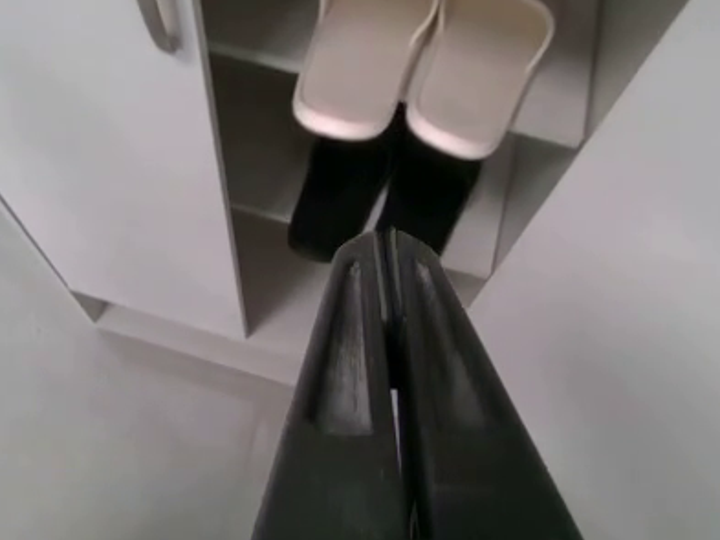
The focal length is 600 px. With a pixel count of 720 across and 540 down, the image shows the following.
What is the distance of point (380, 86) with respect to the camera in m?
0.45

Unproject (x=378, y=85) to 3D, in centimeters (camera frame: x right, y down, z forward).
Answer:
(1.2, -13.7, 44.8)

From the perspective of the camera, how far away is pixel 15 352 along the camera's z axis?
0.91 metres

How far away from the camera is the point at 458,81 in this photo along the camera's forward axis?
17.41 inches

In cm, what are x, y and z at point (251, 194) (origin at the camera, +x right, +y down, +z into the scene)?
(-12.0, -8.3, 66.0)

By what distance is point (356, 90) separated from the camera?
0.45m

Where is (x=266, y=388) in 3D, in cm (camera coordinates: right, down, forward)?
(-14.6, 18.3, 91.8)

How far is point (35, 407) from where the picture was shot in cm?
87.0

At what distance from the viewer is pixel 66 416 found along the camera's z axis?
2.849ft

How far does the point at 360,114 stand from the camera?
0.44 m

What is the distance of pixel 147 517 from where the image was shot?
0.81 meters

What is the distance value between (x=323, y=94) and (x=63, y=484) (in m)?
0.69

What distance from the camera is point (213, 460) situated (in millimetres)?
859
